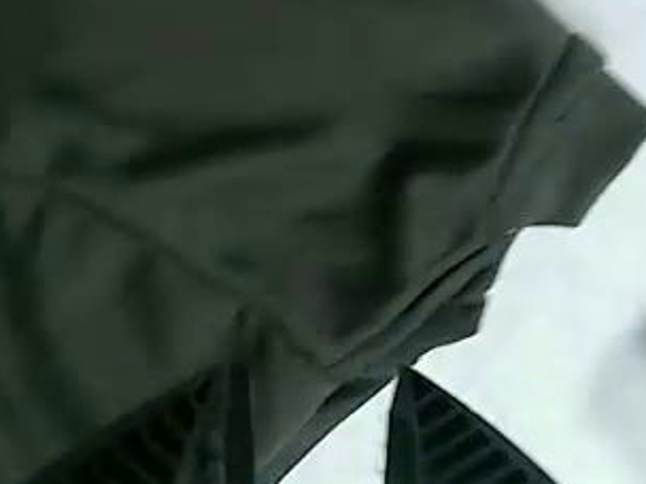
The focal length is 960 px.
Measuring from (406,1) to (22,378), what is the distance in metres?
0.131

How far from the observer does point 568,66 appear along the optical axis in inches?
9.16

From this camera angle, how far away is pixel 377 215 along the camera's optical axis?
9.32 inches

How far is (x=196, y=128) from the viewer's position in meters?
0.228

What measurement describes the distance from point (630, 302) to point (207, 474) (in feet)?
0.532

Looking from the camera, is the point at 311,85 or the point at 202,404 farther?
the point at 311,85

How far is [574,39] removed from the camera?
0.232m

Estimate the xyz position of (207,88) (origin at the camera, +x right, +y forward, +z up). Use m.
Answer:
(-0.027, 0.225, 0.036)

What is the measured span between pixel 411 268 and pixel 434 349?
2.3cm

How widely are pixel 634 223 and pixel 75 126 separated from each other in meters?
0.140

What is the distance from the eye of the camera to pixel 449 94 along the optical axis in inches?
9.12

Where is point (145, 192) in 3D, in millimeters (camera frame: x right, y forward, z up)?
(-43, 230, 12)

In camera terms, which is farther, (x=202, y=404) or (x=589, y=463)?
(x=589, y=463)

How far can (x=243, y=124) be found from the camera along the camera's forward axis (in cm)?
22.9

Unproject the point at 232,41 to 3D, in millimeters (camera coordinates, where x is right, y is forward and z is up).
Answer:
(-21, 223, 47)

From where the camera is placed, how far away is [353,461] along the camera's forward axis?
0.252m

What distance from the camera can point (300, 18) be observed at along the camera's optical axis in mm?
223

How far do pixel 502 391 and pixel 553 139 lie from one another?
0.219ft

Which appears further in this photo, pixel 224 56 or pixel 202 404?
pixel 224 56

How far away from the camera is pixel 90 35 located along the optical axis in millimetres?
219
